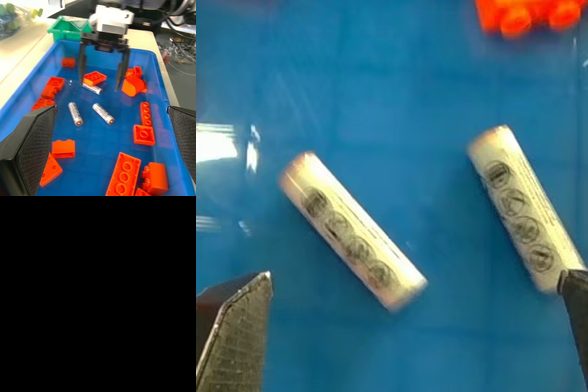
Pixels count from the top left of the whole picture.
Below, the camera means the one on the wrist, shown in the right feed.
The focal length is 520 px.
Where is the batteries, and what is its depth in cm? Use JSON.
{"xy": [355, 248], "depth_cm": 14.4}
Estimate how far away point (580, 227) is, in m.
0.158
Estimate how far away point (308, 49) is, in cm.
16.7
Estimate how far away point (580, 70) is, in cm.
16.7
